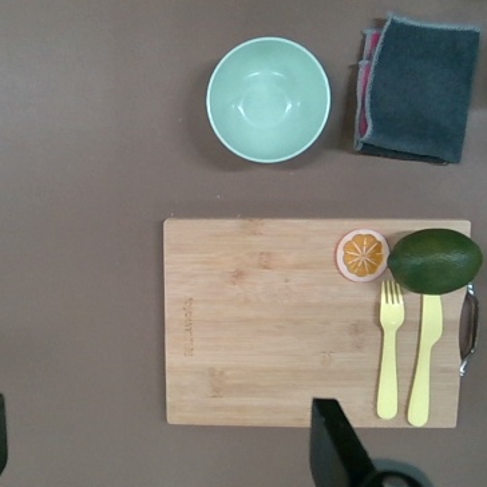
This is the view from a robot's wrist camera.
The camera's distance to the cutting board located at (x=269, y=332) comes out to 57 cm.
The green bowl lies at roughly 54 cm from the camera.
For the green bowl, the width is 12 cm.
